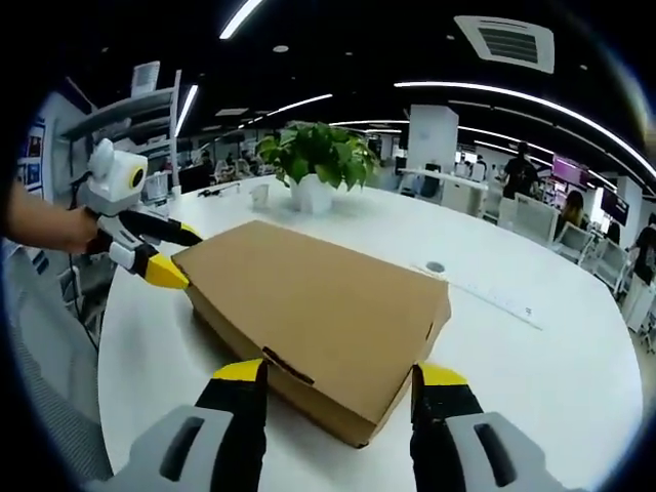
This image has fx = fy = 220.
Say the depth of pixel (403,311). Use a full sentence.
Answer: Looking through the camera, pixel (403,311) is about 5.7 inches away.
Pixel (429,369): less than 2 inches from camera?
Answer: No
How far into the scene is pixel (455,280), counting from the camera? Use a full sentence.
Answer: The z-distance from the camera to pixel (455,280) is 14.2 inches.
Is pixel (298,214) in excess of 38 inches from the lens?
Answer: No
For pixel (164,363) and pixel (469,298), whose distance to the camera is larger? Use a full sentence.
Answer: Seen from the camera, of pixel (164,363) and pixel (469,298) the further one is pixel (469,298).
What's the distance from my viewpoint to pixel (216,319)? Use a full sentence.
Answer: Pixel (216,319) appears at a camera distance of 6.6 inches.
